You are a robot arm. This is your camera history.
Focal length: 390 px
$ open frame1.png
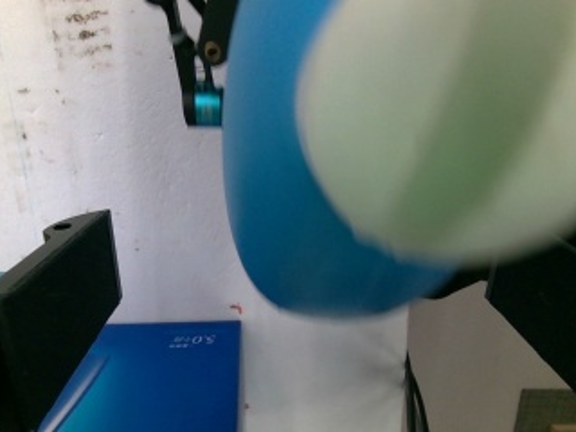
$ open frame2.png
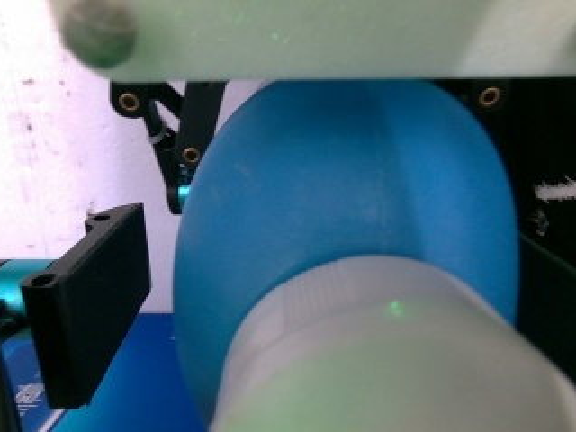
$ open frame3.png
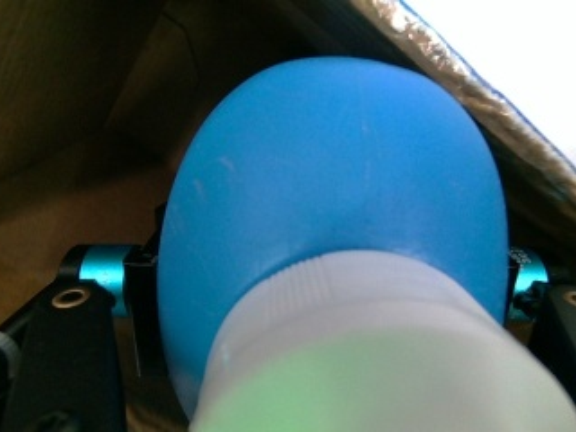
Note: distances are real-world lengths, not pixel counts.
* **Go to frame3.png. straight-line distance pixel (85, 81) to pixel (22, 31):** 6.0 cm
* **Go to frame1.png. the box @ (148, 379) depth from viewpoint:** 24.8 cm
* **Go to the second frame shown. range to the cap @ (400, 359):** 4.6 cm
